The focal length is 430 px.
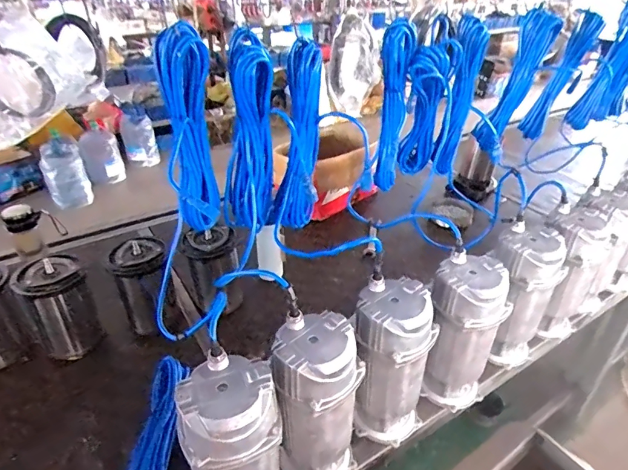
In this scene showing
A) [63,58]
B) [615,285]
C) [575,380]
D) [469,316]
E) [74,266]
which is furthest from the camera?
[575,380]

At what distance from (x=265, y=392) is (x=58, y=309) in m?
0.630

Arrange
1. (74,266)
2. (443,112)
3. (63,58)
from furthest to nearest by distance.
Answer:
(443,112) → (74,266) → (63,58)

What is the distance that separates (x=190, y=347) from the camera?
1046mm

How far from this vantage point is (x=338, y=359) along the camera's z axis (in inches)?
23.17

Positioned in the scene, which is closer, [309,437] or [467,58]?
[309,437]

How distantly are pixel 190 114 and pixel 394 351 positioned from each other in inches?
19.76

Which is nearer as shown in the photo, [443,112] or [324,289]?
[443,112]

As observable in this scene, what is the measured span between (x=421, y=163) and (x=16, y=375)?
106.9cm

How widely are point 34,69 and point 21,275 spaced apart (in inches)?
19.15

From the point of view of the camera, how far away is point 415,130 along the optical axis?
3.352 ft

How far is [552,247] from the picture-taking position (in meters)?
0.815

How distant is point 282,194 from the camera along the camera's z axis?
86.8cm

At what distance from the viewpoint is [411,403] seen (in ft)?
2.465

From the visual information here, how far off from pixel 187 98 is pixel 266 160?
198 mm

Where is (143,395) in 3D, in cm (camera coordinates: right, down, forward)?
(-41.0, 38.7, 102.4)

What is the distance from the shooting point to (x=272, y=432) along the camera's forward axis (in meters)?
0.551

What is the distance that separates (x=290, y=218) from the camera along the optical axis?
0.907 meters

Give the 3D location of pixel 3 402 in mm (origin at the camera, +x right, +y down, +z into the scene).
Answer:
(-681, 368, 936)

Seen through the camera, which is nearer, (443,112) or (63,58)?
(63,58)

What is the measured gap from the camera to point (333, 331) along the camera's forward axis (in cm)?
63.0

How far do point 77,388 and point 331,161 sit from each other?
94.1 cm

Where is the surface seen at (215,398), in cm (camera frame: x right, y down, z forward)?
(-12.3, 20.4, 53.2)
